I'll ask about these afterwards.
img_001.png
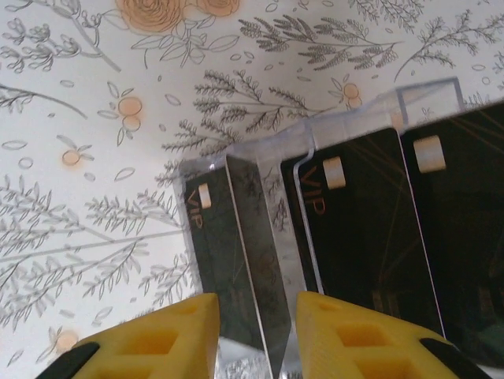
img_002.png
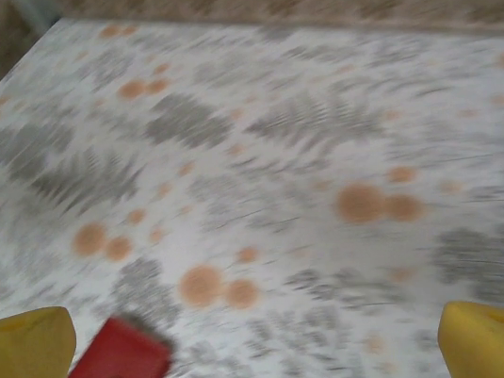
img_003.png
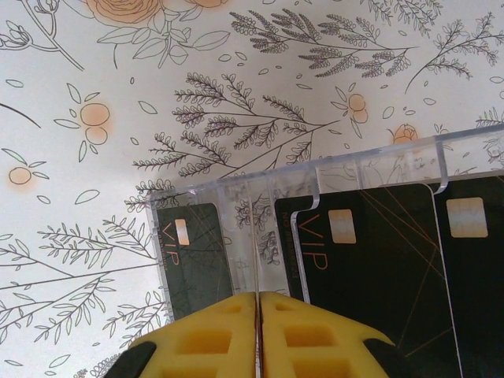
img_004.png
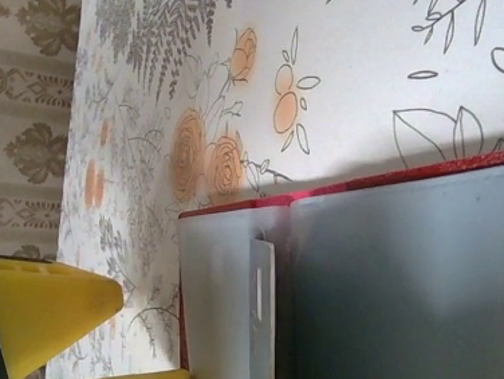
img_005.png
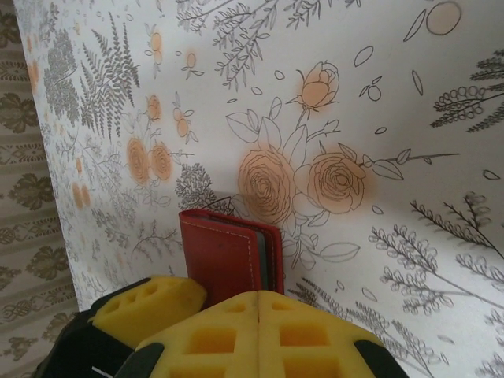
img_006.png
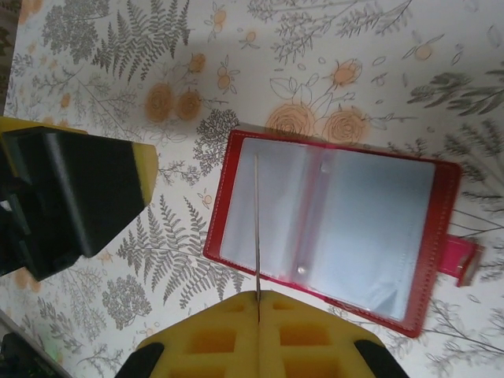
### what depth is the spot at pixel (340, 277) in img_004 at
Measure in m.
That's 0.11m.

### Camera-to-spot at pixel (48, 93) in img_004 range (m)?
That's 0.59m.

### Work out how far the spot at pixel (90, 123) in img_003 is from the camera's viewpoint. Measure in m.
Roughly 0.14m from the viewpoint.

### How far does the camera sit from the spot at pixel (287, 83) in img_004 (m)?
I'd say 0.15m.

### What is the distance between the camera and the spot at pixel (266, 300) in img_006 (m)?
0.08m from the camera.

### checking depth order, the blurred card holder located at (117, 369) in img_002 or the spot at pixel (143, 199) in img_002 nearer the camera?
The blurred card holder located at (117, 369) in img_002 is the nearer one.

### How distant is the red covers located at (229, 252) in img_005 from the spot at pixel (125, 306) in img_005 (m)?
I'd say 0.07m.

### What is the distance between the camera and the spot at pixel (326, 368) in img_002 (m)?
Around 0.29m.

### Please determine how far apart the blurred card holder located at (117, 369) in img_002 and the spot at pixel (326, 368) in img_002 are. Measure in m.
About 0.18m.

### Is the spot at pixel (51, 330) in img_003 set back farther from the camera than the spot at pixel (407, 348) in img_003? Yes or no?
Yes.

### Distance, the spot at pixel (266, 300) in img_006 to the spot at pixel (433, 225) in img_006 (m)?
That's roughly 0.14m.

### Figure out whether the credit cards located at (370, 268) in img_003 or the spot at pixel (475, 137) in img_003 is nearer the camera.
The credit cards located at (370, 268) in img_003 is closer.

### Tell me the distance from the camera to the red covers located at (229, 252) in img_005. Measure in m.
Roughly 0.16m.

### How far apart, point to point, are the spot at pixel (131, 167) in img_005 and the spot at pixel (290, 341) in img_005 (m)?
Estimated: 0.24m.

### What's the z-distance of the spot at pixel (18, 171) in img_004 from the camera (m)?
Looks like 0.59m.

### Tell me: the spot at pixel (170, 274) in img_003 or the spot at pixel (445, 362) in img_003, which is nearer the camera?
Looks like the spot at pixel (445, 362) in img_003.

